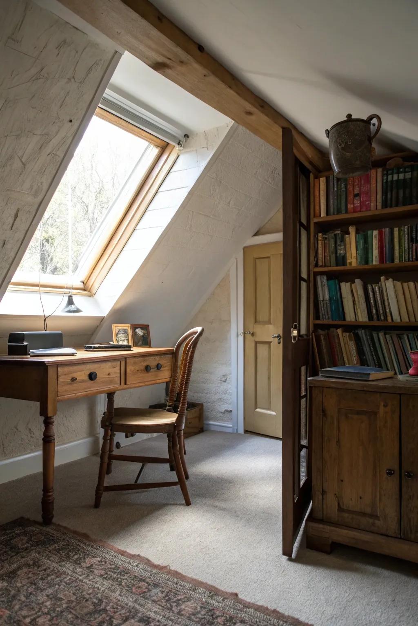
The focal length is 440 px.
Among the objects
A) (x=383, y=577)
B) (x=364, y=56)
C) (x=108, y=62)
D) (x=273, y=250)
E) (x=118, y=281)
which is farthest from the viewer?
(x=273, y=250)

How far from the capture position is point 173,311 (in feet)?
12.7

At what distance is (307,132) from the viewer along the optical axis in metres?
2.34

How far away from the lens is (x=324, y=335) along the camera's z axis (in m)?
2.49

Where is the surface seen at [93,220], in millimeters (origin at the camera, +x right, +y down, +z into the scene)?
(-796, -641, 3039)

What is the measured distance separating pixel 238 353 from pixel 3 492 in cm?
214

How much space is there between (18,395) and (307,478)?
60.3 inches

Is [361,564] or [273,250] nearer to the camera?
[361,564]

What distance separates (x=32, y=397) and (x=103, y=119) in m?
1.65

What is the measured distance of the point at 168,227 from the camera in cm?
301

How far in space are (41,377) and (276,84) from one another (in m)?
1.71

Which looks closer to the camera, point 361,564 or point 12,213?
point 361,564

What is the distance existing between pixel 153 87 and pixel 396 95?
1.41 metres

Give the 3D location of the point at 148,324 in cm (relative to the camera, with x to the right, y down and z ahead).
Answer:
(-49, 9, 359)

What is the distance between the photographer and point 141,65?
224 centimetres

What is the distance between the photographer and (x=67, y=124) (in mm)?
2049

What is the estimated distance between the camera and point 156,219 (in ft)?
9.90

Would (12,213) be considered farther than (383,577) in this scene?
Yes

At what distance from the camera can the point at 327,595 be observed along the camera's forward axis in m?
1.55

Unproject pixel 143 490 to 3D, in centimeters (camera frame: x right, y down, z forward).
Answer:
(-38, 104, 257)

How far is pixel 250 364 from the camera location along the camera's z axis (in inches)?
153

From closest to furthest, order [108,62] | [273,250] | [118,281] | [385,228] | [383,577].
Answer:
[383,577], [108,62], [385,228], [118,281], [273,250]

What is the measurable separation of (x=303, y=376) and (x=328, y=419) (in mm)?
423
